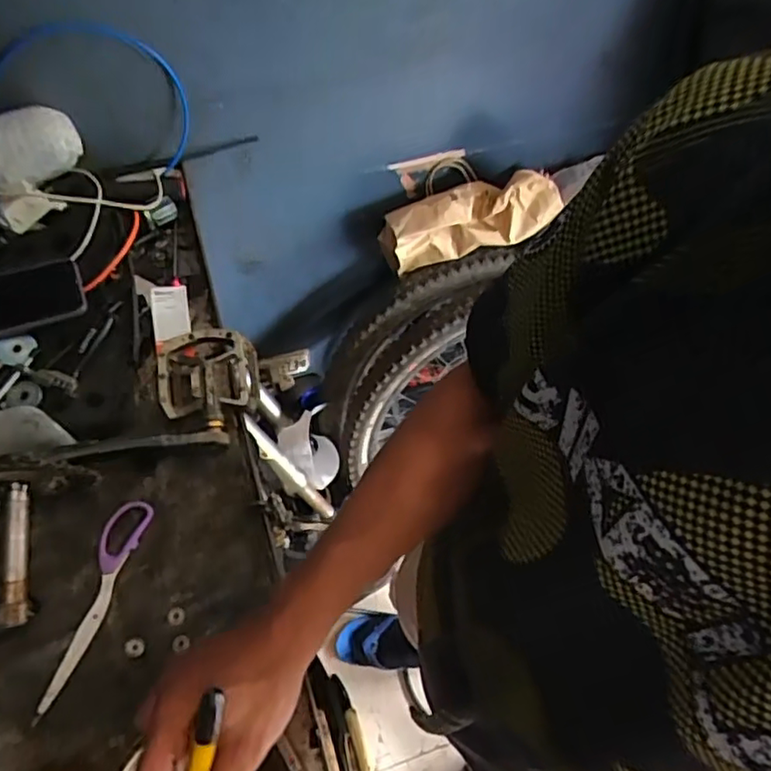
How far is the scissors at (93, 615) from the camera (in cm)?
56.1
